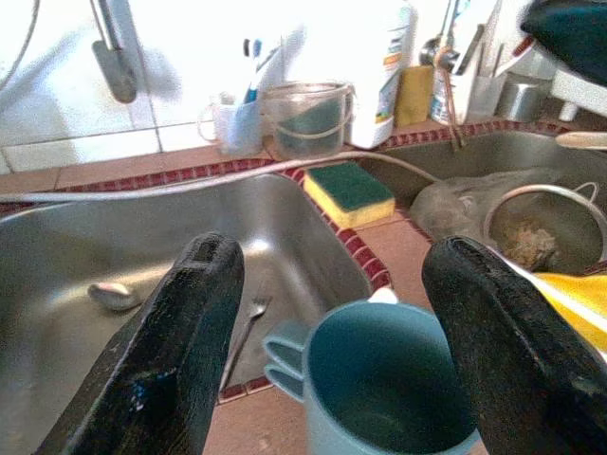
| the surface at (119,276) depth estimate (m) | 0.526 |
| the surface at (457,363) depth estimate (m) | 0.085 |
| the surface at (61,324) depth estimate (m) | 0.481 |
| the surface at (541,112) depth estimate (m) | 0.694 |
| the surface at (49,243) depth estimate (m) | 0.465 |
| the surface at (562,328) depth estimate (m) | 0.064 |
